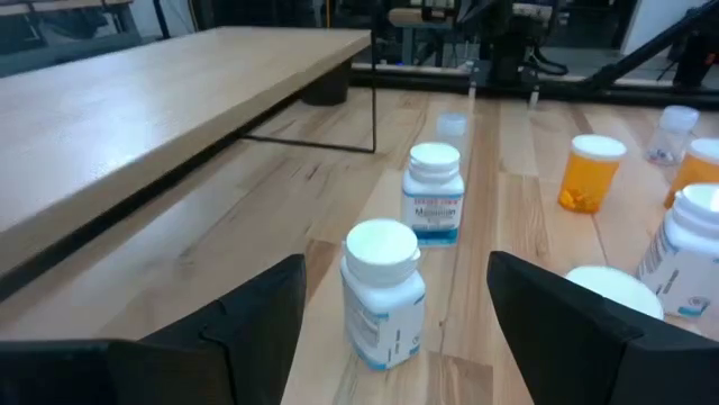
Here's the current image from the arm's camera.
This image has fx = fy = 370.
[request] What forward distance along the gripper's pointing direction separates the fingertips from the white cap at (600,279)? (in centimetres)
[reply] 7.4 cm
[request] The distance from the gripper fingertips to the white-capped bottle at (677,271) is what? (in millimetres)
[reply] 237 mm
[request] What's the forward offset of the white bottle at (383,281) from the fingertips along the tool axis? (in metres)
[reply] 0.069 m
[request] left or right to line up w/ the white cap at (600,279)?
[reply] right
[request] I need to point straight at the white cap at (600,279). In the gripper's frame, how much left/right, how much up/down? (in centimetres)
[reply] right: 11.8 cm; down: 4.8 cm
